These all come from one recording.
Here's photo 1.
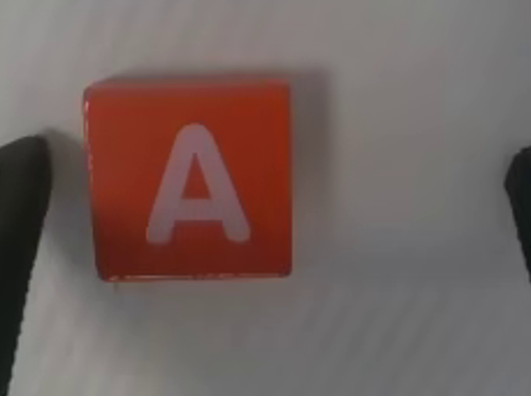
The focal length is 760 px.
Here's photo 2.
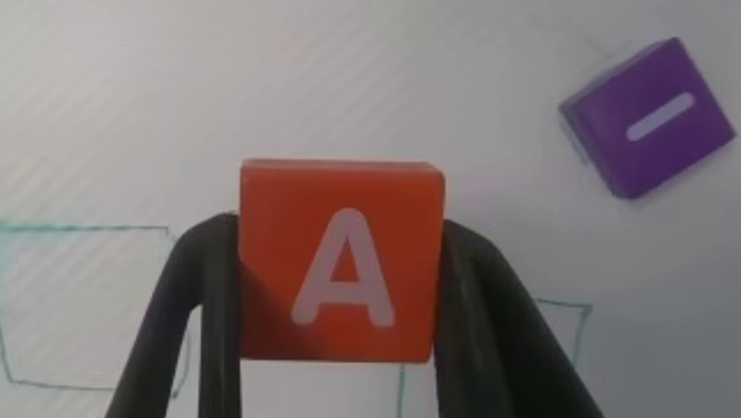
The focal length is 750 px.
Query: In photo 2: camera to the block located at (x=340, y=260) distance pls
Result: About 113 millimeters
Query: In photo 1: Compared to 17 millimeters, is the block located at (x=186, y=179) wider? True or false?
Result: True
